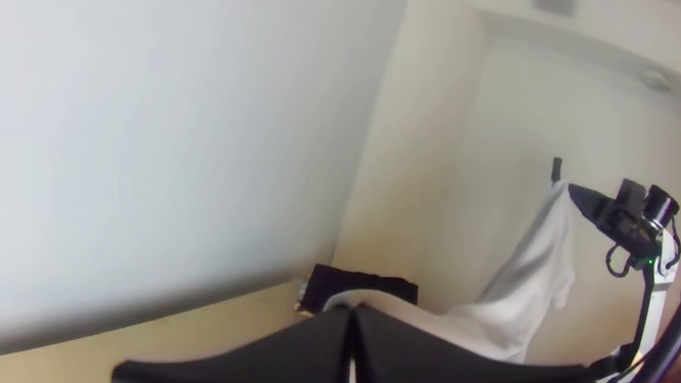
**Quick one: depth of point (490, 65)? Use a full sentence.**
In camera coordinates, point (490, 65) has a depth of 186.3cm.

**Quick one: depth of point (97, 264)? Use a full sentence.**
In camera coordinates, point (97, 264) has a depth of 72.2cm.

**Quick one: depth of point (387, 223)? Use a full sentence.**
In camera coordinates, point (387, 223) has a depth of 165.0cm.

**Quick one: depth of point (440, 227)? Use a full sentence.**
In camera coordinates, point (440, 227) has a depth of 203.6cm.

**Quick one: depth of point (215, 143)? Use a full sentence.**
In camera coordinates, point (215, 143) has a depth of 89.0cm.

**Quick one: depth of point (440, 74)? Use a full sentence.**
In camera coordinates, point (440, 74) has a depth of 156.3cm.

